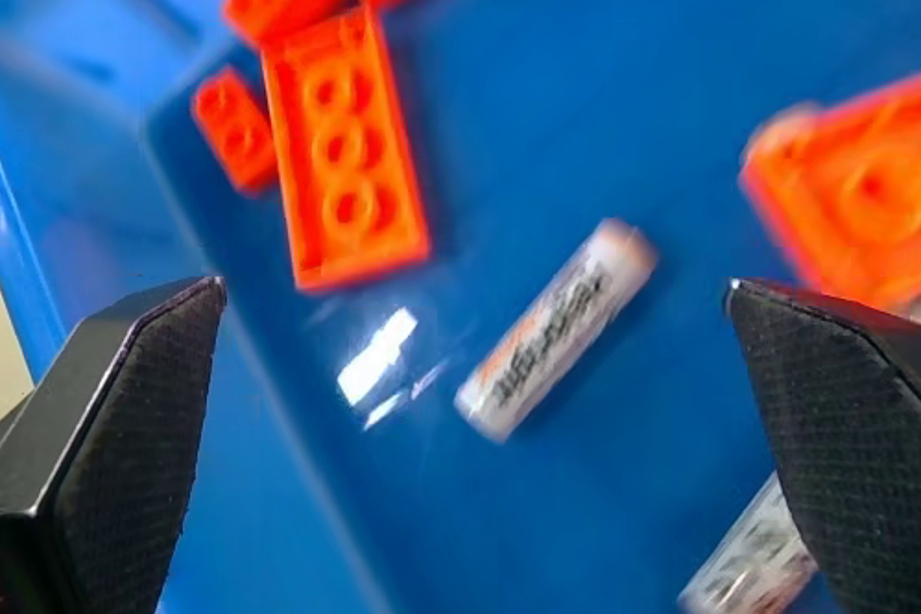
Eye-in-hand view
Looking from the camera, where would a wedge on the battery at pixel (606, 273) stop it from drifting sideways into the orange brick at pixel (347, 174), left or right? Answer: left
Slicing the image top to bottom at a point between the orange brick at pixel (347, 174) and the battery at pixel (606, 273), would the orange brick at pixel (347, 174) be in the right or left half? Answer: left
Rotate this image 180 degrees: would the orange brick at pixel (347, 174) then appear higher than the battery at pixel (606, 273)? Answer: no
